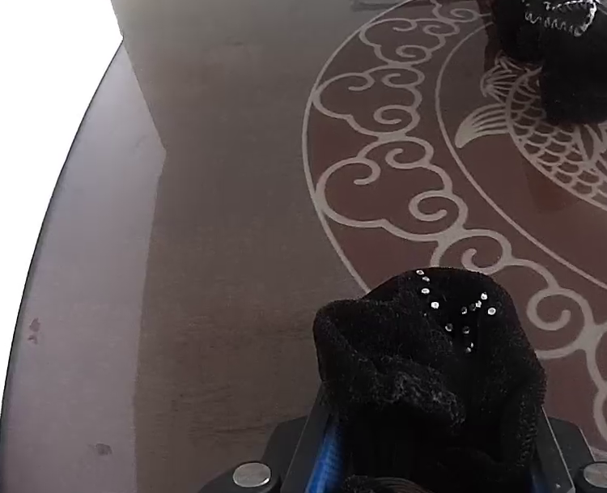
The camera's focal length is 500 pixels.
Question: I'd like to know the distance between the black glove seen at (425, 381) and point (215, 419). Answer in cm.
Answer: 6.7 centimetres

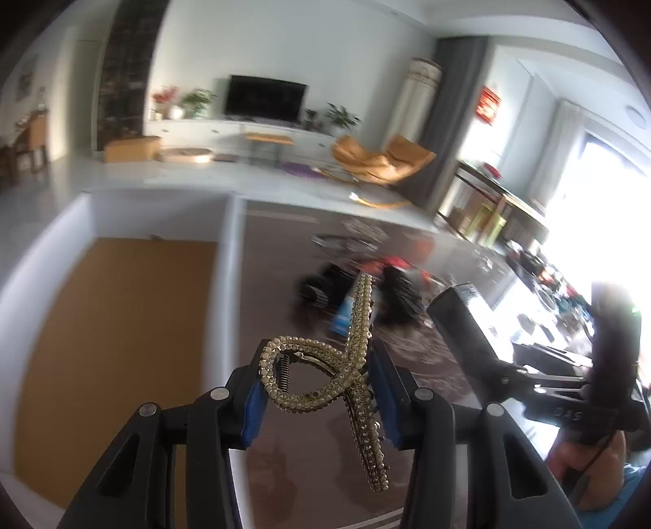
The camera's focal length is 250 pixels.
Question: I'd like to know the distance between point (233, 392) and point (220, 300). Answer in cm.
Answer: 15.1 centimetres

